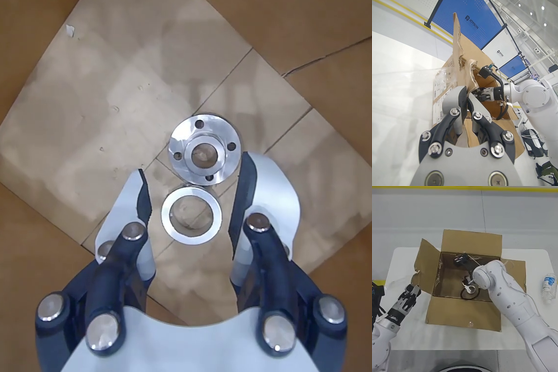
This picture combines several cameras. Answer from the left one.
Operator: Quick one: is the round metal flange at x=204, y=155 under 3cm wide?
Robot: nope
Operator: In this picture, how far from the camera is the round metal flange at x=204, y=155 in cm? Digits only.
Robot: 19.9
